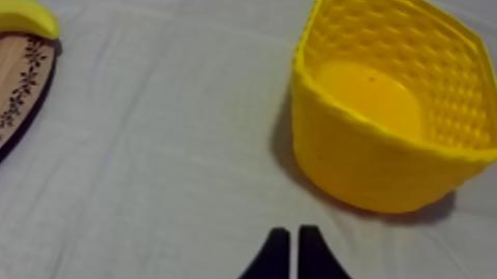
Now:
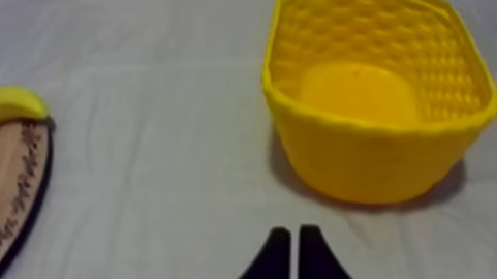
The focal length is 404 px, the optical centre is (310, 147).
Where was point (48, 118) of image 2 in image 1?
[56, 40]
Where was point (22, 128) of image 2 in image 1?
[27, 44]
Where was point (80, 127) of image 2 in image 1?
[87, 58]
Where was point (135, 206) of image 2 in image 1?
[127, 151]
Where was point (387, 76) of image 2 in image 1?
[401, 91]
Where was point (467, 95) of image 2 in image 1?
[477, 130]
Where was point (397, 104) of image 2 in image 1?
[405, 120]
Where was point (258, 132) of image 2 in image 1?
[266, 111]
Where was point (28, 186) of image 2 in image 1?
[21, 103]
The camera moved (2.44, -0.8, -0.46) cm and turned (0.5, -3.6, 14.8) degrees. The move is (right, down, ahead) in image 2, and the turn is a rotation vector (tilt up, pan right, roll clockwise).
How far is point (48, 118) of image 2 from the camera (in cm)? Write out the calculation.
Match in image 1: (56, 40)
Lens distortion: too large to triangulate
Estimated depth ≈ 36.5 cm
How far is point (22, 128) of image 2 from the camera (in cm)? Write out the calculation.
Match in image 1: (27, 44)
Lens distortion: too large to triangulate
Estimated depth ≈ 34.1 cm
